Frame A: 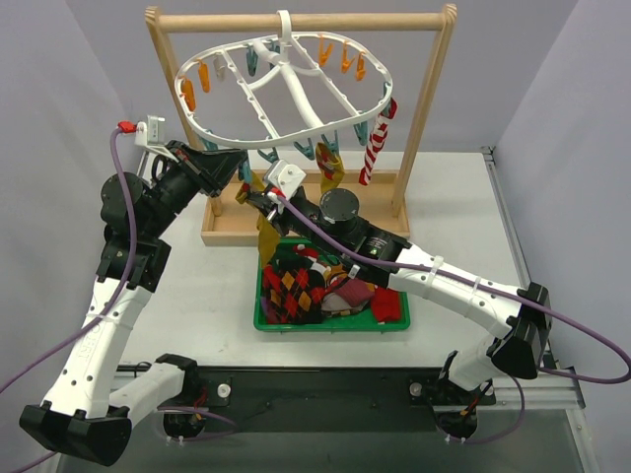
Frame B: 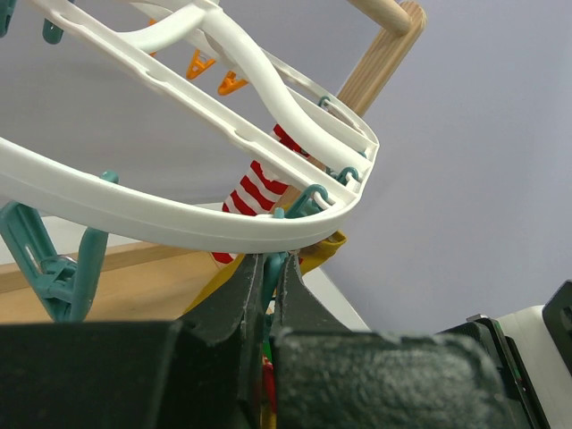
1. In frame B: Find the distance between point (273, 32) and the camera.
About 670 millimeters.
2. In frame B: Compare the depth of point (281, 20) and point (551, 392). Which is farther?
The farther one is point (281, 20).
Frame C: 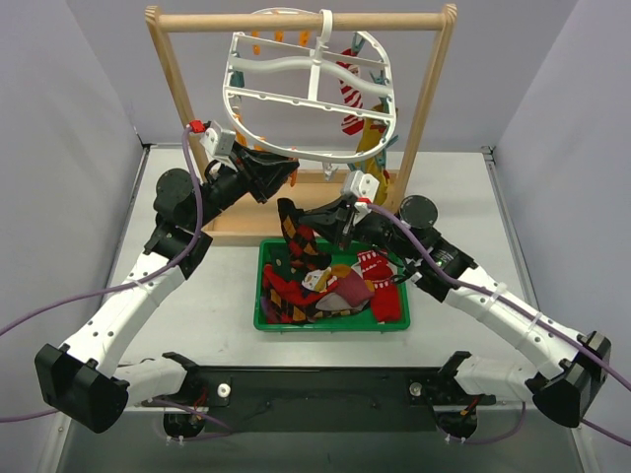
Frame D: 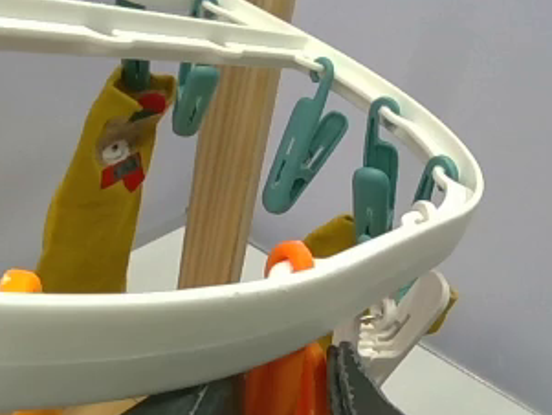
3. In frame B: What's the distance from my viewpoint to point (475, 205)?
I'd estimate 761 millimeters.
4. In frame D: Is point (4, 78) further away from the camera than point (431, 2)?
No.
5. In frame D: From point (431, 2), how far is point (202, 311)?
Estimated: 717 millimeters.
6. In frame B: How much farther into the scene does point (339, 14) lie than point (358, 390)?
About 709 millimeters further away.
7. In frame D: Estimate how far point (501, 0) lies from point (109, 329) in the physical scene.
Just about 709 millimeters.
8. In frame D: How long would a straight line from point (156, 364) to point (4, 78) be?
I'd say 602 millimeters.
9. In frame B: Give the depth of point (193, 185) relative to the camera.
859 millimeters from the camera.
